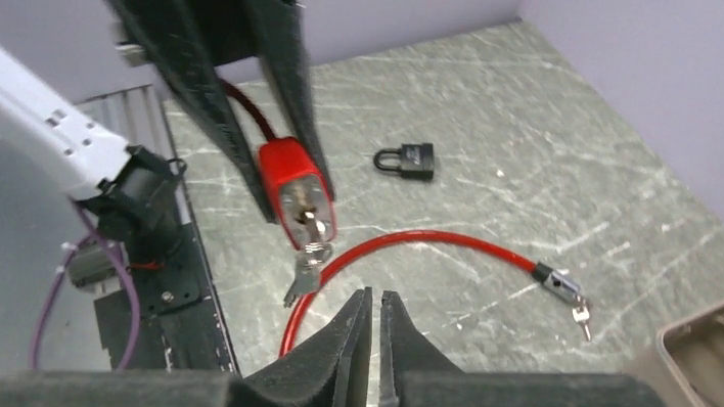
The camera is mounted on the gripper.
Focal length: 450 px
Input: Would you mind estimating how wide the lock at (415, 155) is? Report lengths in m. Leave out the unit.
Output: 0.050
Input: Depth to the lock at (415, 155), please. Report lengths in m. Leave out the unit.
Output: 0.643
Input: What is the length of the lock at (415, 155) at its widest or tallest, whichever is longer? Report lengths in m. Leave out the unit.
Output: 0.089
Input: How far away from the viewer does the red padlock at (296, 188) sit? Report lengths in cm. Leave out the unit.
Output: 15.3
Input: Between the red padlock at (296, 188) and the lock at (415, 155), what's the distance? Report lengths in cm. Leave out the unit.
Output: 50.6
